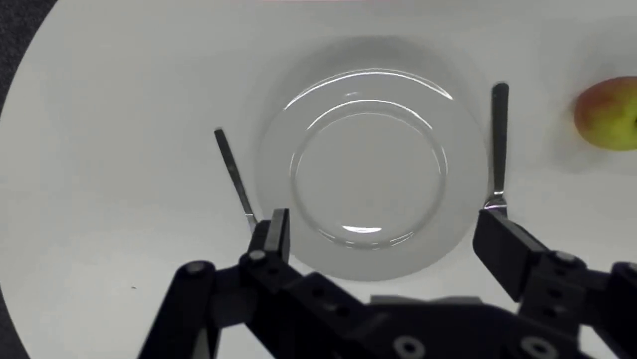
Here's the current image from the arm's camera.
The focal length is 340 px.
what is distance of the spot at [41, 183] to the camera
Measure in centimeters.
44.7 cm
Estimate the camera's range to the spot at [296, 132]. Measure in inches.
14.7 in
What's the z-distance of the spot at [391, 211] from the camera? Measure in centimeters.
40.4 cm
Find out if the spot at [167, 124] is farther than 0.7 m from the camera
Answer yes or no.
no
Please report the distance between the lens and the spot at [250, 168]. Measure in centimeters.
41.1 cm
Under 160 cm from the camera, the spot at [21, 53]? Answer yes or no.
yes
